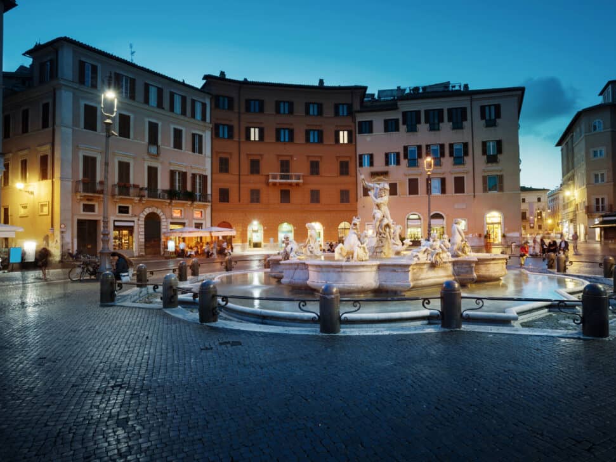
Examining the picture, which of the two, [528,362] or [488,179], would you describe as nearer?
[528,362]

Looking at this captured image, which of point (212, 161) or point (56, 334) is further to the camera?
point (212, 161)

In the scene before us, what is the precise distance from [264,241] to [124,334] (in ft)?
106

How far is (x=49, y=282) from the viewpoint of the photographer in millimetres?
15206

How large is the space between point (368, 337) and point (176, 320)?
155 inches

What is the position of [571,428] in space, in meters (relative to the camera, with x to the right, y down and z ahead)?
(2.14, 1.60, 3.15)

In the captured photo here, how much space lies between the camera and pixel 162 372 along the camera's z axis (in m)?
4.80

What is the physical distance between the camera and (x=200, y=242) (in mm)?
35229

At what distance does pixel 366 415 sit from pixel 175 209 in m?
33.1

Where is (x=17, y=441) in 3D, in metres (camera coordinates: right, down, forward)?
(-2.28, 1.65, 3.23)

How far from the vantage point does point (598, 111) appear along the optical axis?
43985 millimetres

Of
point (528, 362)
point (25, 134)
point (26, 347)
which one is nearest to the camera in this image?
point (528, 362)

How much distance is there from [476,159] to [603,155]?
721 inches

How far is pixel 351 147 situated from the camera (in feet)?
134

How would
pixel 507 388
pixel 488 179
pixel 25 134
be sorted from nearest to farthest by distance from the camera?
pixel 507 388 → pixel 25 134 → pixel 488 179

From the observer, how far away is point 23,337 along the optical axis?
6602mm

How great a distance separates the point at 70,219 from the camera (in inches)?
1095

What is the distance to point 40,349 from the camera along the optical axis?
587 cm

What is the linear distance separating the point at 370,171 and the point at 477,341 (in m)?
35.2

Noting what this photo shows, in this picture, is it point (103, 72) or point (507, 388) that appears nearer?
point (507, 388)

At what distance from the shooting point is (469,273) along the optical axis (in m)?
11.9

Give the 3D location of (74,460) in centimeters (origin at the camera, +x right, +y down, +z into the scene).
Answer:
(-169, 166, 296)

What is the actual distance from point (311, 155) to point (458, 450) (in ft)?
126
